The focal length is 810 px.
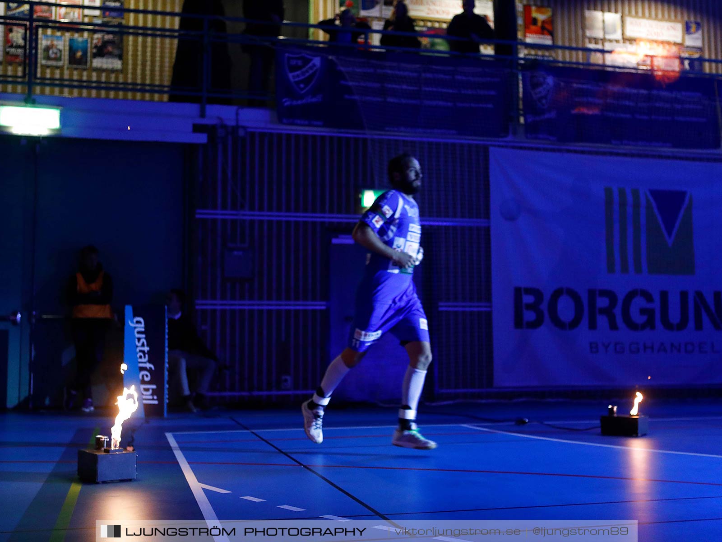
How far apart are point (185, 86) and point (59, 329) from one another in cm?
381

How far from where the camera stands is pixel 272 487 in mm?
4390

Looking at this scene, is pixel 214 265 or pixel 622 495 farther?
pixel 214 265

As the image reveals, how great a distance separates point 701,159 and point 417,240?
28.3 feet

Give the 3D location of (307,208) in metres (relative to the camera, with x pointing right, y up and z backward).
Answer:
(-0.78, 0.89, -11.72)

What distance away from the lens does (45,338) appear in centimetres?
1093

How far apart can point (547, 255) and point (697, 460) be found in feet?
22.6

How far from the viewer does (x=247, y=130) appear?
37.9 ft

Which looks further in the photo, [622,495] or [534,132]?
[534,132]

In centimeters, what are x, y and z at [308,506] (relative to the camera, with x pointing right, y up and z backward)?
(-24, -110, -382)

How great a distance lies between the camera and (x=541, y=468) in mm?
5036

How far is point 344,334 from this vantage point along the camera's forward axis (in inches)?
462

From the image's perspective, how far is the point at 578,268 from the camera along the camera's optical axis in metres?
12.2

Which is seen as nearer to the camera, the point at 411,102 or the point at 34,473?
the point at 34,473

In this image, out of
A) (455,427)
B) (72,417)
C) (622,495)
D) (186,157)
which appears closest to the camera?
(622,495)

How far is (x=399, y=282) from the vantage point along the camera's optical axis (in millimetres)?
6006

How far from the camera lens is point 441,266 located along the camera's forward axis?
1215 centimetres

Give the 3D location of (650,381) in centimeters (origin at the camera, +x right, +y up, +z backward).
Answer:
(439, -168, -1234)

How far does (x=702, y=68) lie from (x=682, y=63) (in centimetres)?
53

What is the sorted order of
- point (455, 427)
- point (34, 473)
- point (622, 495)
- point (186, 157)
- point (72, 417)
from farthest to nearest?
point (186, 157)
point (72, 417)
point (455, 427)
point (34, 473)
point (622, 495)

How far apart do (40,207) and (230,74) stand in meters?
3.27

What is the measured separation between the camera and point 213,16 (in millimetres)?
11303

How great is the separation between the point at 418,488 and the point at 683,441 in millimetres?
3334
